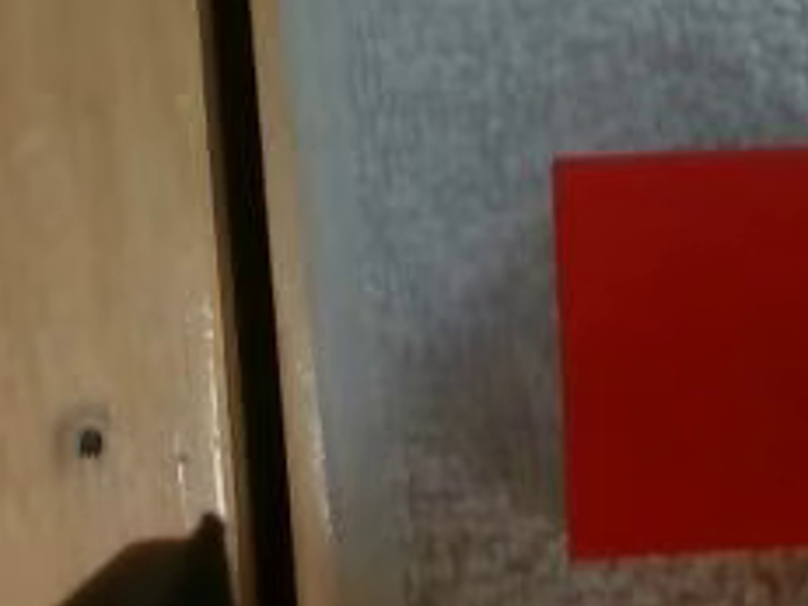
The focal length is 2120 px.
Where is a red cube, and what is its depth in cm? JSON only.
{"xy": [753, 299], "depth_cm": 20.4}
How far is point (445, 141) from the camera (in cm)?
24.7
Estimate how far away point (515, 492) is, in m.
0.240
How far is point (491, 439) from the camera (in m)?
0.241
